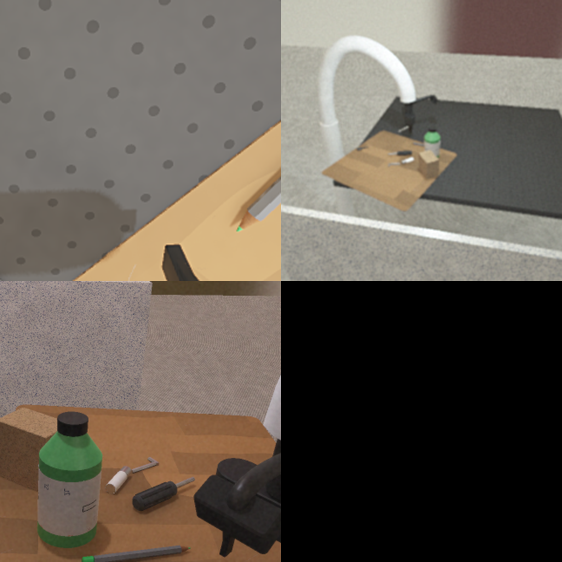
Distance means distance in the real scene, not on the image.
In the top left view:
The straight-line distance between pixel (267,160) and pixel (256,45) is 5.6 cm.
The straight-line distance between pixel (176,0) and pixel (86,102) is 5.2 cm.
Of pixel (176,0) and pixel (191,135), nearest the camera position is pixel (176,0).
